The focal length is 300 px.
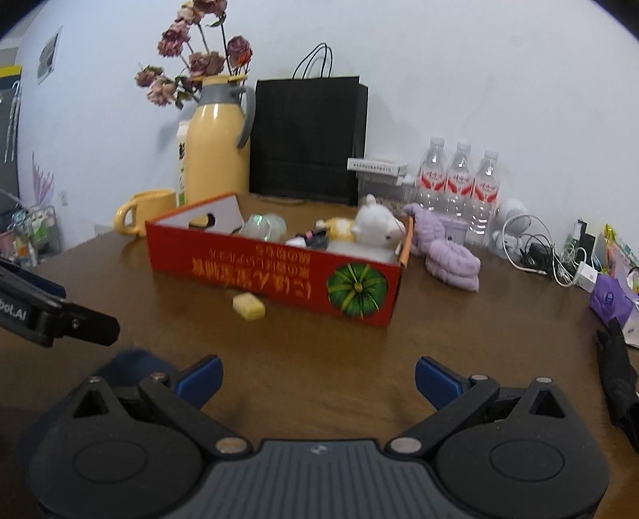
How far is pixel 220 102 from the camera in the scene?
0.471 meters

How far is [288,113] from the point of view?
1.880 feet

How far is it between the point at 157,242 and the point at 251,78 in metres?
0.591

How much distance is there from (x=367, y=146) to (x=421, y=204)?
19.0cm

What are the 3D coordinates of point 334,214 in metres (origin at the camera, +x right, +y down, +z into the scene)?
(0.024, -0.125, 0.488)

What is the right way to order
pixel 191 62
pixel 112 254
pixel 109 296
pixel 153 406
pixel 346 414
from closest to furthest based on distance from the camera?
pixel 153 406
pixel 346 414
pixel 109 296
pixel 112 254
pixel 191 62

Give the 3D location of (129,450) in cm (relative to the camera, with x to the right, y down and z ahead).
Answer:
(-4.0, 3.4, 4.6)

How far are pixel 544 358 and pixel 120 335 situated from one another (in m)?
0.451

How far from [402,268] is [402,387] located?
10.7 cm

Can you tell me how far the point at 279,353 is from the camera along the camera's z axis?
251mm

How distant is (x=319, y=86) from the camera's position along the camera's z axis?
1.707 ft

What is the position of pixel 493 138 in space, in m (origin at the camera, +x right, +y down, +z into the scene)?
(0.397, -0.344, 0.532)

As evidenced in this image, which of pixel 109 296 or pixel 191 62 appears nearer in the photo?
pixel 109 296

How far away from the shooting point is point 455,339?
288 millimetres

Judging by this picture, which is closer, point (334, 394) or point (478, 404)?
point (478, 404)

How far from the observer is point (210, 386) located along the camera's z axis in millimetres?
116

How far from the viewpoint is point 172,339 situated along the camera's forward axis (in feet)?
0.820

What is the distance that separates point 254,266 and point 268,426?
0.176m

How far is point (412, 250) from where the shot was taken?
49.2cm

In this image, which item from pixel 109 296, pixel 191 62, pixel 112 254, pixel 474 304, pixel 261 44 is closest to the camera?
pixel 109 296

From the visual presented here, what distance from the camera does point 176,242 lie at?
0.332 meters

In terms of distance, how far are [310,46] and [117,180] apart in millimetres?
912

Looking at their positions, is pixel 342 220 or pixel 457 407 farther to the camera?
pixel 342 220
